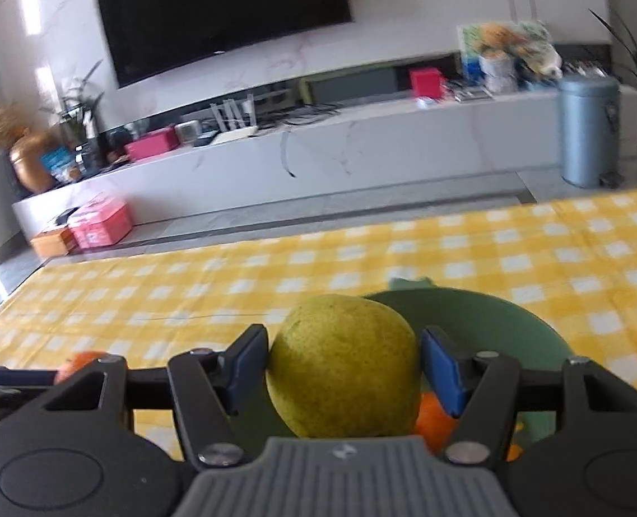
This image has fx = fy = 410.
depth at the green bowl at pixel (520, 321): 0.24 m
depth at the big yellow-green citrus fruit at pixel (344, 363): 0.12 m
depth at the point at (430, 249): 0.48 m
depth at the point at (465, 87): 1.65 m
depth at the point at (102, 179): 2.00 m
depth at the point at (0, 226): 2.29 m
